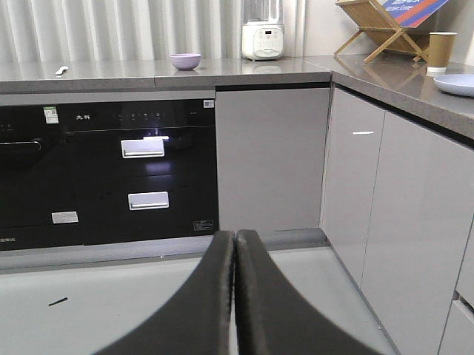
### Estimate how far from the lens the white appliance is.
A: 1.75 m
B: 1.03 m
A

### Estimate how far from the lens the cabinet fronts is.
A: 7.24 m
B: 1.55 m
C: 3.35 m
B

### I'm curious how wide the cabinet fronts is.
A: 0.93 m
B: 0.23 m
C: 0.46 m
C

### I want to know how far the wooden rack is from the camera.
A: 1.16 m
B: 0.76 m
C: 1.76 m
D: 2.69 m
C

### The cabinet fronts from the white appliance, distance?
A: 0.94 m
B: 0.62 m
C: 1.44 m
B

